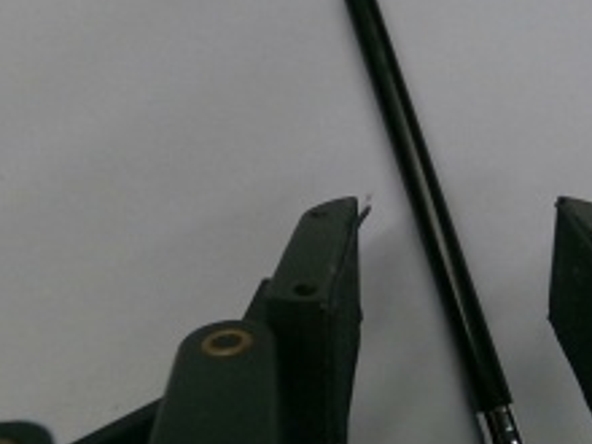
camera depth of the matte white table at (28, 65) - 5.8 in
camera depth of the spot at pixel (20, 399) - 5.1 in
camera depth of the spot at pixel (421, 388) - 4.5 in
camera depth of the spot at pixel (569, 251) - 3.3 in
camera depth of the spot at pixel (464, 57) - 5.1 in
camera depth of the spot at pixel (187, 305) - 5.0 in
